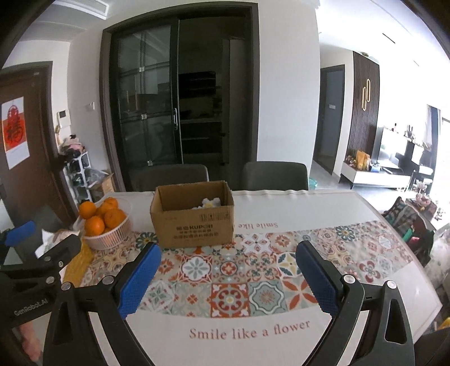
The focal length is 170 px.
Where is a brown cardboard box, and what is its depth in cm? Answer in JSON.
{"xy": [180, 226], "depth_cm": 46.6}
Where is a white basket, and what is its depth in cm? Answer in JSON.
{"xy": [113, 238], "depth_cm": 47.5}
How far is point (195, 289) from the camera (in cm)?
39.2
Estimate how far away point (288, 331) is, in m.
0.282
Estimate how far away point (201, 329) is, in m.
0.295
